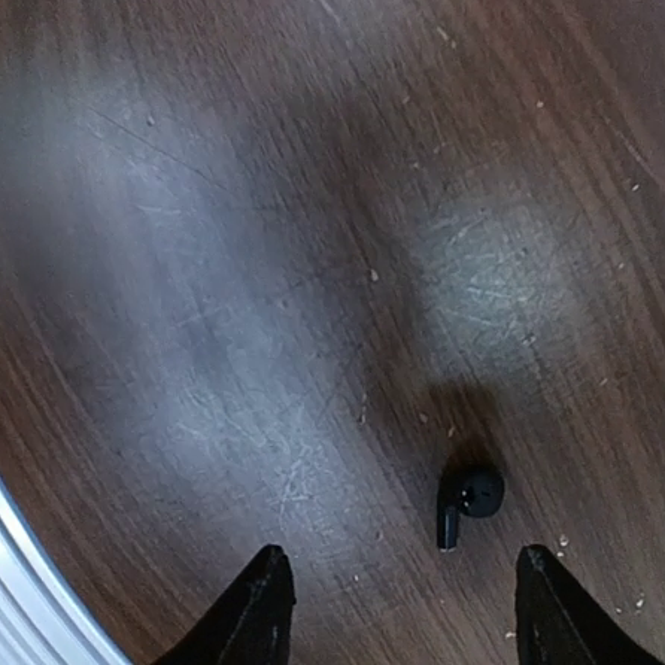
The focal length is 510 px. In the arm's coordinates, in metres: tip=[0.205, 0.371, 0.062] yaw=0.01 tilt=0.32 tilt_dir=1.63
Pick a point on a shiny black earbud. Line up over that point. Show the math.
Shiny black earbud: at (468, 492)
Going straight down, the gripper lands at: (404, 474)
Error right in the picture: about 0.018 m
Error up in the picture: about -0.002 m
Picture right, in the arm's axes = (cos(yaw), sin(yaw)) = (cos(0.01), sin(0.01)) = (1.000, 0.010)
Picture up, in the arm's axes = (-sin(yaw), cos(yaw)) = (-0.010, 1.000)
Move = error right * picture right + error up * picture up = 0.018 * (1.000, 0.010) + (-0.002) * (-0.010, 1.000) = (0.018, -0.002) m
New position = tip + move = (0.205, 0.371) + (0.018, -0.002) = (0.223, 0.369) m
Length of the move = sqrt(0.018^2 + (-0.002)^2) = 0.018 m
Lined up before moving (within 0.02 m)? 0.018 < 0.02, so yes
